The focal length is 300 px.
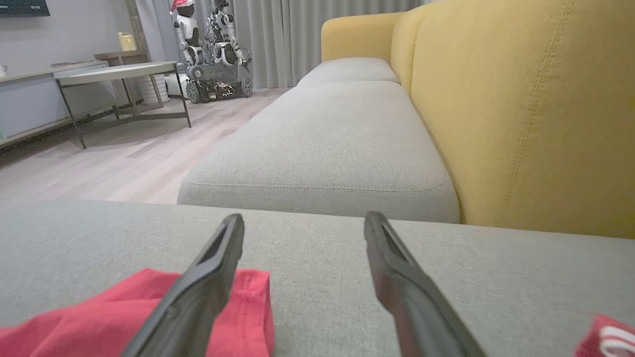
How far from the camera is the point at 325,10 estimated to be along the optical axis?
3378mm

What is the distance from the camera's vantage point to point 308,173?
1.890ft

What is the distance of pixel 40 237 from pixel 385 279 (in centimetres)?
48.3

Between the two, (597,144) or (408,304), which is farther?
(597,144)

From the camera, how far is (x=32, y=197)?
1.32 m

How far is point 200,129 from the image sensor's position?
2.20 metres

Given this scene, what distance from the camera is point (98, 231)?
37.6 cm

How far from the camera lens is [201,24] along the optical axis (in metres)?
3.56

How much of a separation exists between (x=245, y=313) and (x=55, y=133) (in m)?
3.09

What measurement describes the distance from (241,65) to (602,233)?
3.33 metres

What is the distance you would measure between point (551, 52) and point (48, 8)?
330.7 cm

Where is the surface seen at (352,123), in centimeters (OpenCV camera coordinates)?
(8.8, -14.0, 79.3)

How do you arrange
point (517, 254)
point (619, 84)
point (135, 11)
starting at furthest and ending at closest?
1. point (135, 11)
2. point (619, 84)
3. point (517, 254)

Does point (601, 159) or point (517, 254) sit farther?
point (601, 159)

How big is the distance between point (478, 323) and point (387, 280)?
19.5 cm

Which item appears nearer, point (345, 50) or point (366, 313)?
point (366, 313)

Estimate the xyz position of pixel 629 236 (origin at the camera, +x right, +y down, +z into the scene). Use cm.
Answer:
(44.9, 8.3, 43.4)

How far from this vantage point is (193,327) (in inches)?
2.57

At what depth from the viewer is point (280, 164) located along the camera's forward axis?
60.5cm

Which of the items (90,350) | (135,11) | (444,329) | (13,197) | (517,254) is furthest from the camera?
(135,11)

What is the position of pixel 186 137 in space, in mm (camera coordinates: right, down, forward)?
(-916, -288, 2071)

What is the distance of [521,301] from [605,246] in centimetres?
17.1

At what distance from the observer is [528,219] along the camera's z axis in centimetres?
46.0
